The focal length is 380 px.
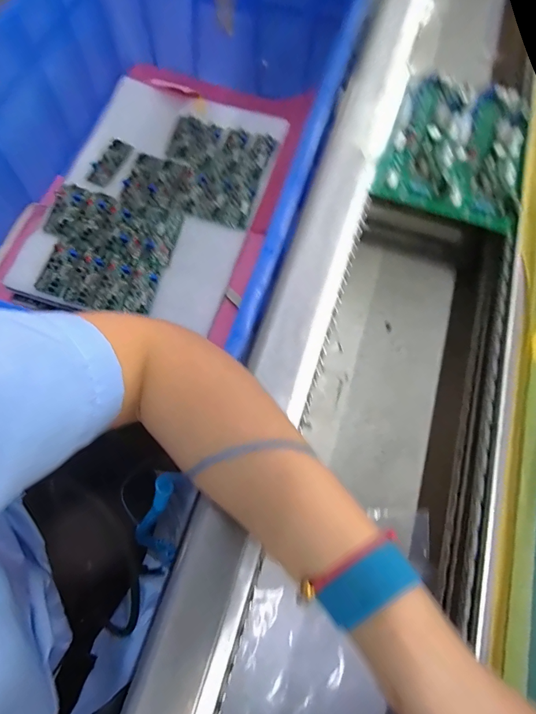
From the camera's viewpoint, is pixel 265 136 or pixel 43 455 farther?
pixel 265 136

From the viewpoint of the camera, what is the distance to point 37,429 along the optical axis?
16.9cm

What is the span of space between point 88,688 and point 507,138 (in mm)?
621

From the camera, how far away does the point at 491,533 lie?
0.252 meters

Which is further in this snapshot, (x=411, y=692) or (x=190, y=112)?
(x=190, y=112)

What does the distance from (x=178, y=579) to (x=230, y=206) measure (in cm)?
47.9

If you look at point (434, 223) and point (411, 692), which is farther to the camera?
point (434, 223)

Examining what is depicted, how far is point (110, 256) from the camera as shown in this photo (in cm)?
50.9

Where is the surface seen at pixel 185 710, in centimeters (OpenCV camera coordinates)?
(-4.4, 19.1, 19.8)

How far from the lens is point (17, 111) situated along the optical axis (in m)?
0.536

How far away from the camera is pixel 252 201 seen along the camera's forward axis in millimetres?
560

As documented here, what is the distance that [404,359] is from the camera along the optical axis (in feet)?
1.376

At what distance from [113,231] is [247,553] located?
459 mm

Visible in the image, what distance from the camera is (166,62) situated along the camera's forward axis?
2.399 ft

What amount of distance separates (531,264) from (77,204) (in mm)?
545

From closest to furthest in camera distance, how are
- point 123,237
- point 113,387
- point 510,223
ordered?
point 113,387, point 510,223, point 123,237

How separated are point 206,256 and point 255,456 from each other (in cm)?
37.9

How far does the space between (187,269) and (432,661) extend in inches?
18.29

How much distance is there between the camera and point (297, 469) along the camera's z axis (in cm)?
18.7

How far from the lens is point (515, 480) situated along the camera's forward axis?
26.3 centimetres

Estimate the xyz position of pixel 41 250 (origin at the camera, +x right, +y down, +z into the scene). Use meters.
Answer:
(-0.299, -0.139, 0.500)

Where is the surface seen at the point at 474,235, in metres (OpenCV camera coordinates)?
(0.245, -0.142, 0.473)

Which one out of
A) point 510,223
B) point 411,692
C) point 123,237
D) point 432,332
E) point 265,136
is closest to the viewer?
point 411,692
